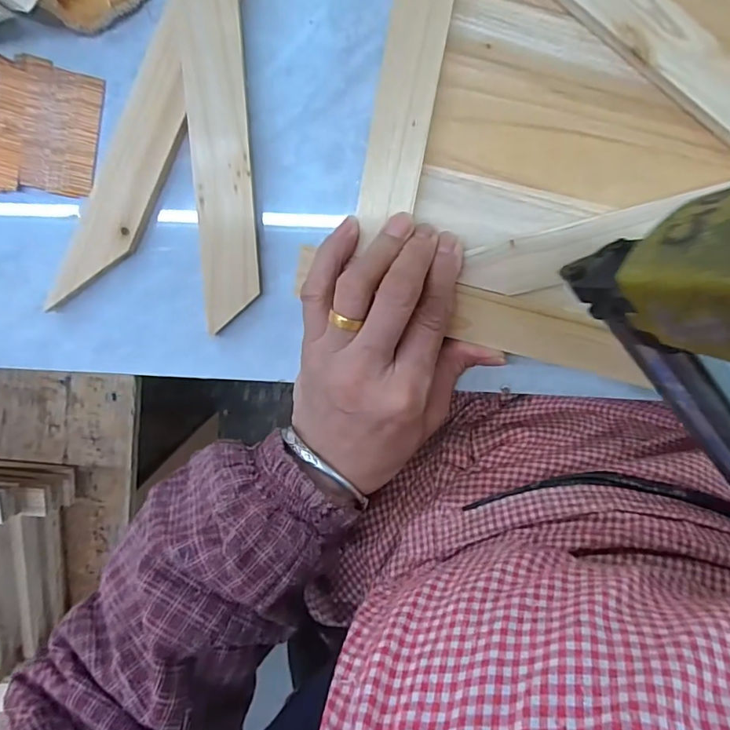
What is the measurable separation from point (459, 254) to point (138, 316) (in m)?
0.173

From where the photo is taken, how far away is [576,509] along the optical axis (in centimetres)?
23.9

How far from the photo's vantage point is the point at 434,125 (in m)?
0.239

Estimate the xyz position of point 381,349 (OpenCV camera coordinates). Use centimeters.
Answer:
(0.8, -0.7, 21.8)

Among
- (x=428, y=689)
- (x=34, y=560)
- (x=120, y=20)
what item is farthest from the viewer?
(x=34, y=560)

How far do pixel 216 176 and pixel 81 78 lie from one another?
0.085 meters

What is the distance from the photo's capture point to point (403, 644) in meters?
0.156

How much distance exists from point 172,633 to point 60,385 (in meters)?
0.407

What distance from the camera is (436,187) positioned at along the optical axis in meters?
0.245

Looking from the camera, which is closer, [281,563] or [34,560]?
[281,563]

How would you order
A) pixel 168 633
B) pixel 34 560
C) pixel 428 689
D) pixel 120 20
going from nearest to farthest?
pixel 428 689
pixel 168 633
pixel 120 20
pixel 34 560

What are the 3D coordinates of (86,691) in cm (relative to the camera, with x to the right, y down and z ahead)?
(-11.6, 13.7, 22.0)

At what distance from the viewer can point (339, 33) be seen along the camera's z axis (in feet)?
0.786

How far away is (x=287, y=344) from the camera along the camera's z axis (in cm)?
27.2

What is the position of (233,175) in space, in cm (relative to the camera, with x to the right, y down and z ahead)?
(-6.4, -9.4, 24.3)

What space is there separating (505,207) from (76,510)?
1.872 feet

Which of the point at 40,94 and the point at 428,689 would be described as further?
the point at 40,94

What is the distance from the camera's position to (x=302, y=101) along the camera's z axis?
246 millimetres

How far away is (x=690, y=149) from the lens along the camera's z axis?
0.776ft

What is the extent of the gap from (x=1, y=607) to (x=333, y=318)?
1.572 ft

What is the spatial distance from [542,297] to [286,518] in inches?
6.49

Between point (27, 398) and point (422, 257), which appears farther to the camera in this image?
point (27, 398)

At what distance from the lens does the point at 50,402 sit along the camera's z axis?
1.786ft
